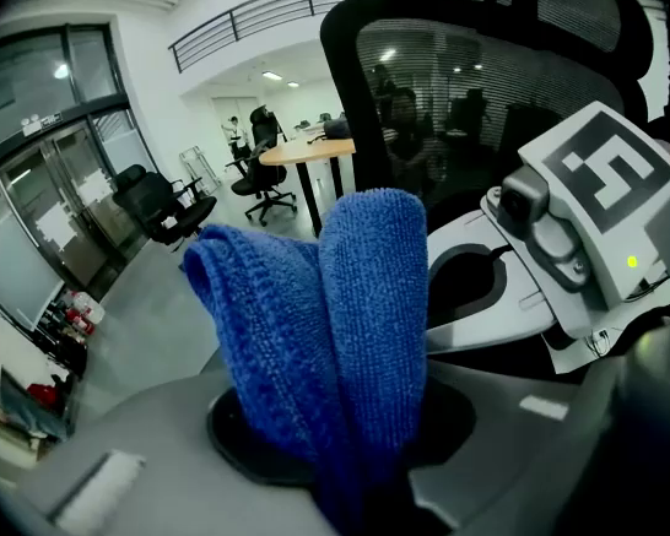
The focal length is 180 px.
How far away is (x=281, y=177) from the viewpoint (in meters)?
1.898

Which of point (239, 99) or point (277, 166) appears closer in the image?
point (277, 166)

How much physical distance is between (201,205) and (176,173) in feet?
8.779

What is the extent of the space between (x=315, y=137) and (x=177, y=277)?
6.090 ft

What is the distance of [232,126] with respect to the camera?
13.871 feet

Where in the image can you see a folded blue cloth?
[336, 319]

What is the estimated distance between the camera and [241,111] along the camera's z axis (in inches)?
172.25

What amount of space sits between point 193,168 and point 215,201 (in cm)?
292.1

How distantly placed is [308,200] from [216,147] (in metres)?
4.457

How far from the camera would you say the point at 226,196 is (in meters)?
3.003

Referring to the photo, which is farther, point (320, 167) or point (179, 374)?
point (320, 167)

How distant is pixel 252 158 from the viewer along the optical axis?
152.3 cm

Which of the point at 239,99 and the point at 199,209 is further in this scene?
the point at 239,99

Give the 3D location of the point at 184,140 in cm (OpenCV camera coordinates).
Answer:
(-317.9, -265.6, 277.4)

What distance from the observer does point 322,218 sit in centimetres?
187.5

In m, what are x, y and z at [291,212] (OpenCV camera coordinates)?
(-0.509, -0.643, 2.076)

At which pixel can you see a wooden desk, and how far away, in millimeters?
(309, 150), 948 millimeters

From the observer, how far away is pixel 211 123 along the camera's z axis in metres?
3.444

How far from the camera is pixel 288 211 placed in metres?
2.111
